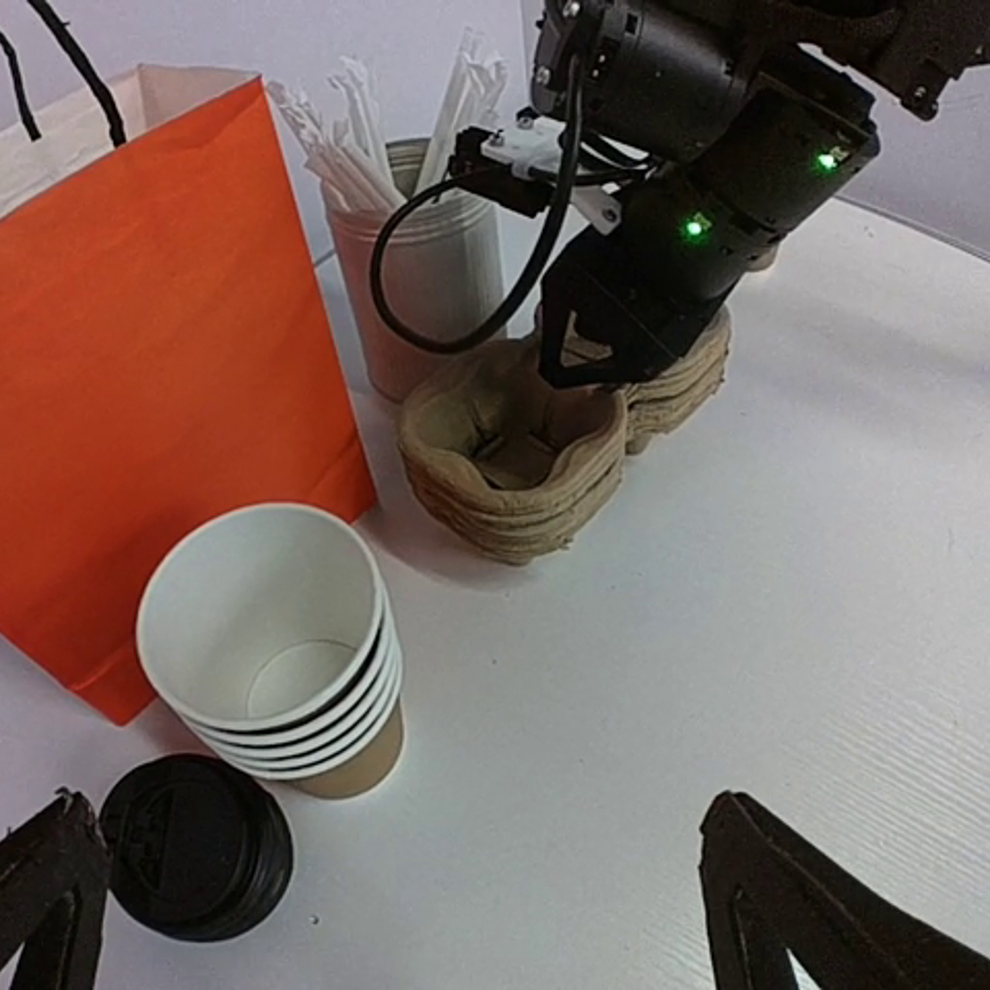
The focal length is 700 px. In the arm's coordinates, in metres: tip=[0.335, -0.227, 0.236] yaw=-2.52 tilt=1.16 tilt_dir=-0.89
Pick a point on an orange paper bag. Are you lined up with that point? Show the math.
Orange paper bag: at (110, 372)
Going straight down, the gripper lands at: (487, 941)
Offset right in the image ≈ -0.121 m
Offset up in the image ≈ 0.176 m
Image right, in the arm's axes = (cos(yaw), sin(yaw)) = (cos(-2.52), sin(-2.52)) = (-0.813, -0.582)
Image up, in the arm's axes = (-sin(yaw), cos(yaw)) = (0.582, -0.813)
Move = offset right × image right + offset up × image up = -0.121 × (-0.813, -0.582) + 0.176 × (0.582, -0.813) = (0.201, -0.073) m
New position = tip + move = (0.335, -0.227) + (0.201, -0.073) = (0.536, -0.300) m
Distance to move = √(0.201² + (-0.073)²) = 0.214 m
Lined up (within 0.02 m)? 0.214 ≥ 0.02, so no
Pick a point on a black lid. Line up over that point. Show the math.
Black lid: at (196, 836)
Going straight down, the gripper lands at: (487, 941)
Offset right in the image ≈ -0.126 m
Offset up in the image ≈ 0.042 m
Image right, in the arm's axes = (cos(yaw), sin(yaw)) = (cos(-2.52), sin(-2.52)) = (-0.813, -0.582)
Image up, in the arm's axes = (-sin(yaw), cos(yaw)) = (0.582, -0.813)
Move = offset right × image right + offset up × image up = -0.126 × (-0.813, -0.582) + 0.042 × (0.582, -0.813) = (0.127, 0.039) m
New position = tip + move = (0.335, -0.227) + (0.127, 0.039) = (0.462, -0.188) m
Distance to move = √(0.127² + 0.039²) = 0.133 m
Lined up before moving (within 0.02 m)? 0.133 ≥ 0.02, so no
